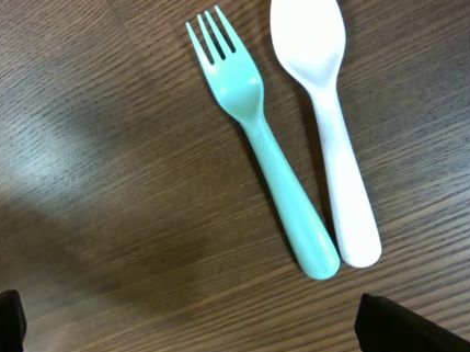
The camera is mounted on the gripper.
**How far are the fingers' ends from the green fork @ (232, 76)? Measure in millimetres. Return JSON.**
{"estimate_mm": 122}

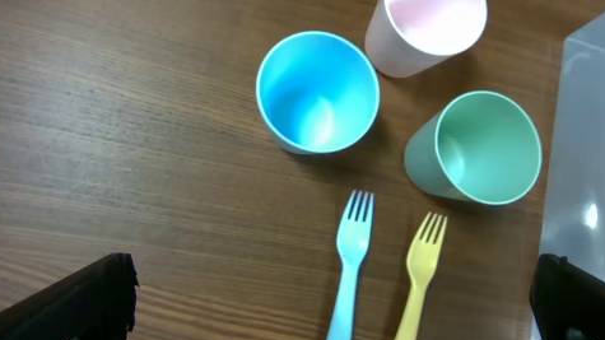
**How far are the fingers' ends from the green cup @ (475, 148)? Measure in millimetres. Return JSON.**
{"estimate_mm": 272}

